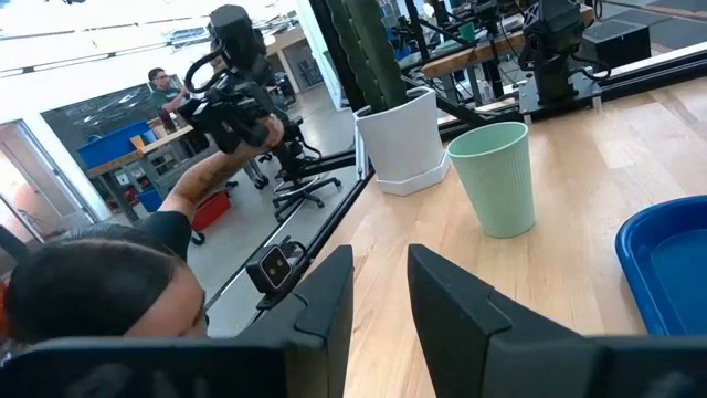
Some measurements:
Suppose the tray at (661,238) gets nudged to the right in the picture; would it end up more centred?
no
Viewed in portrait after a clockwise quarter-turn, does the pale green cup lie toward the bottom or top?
bottom
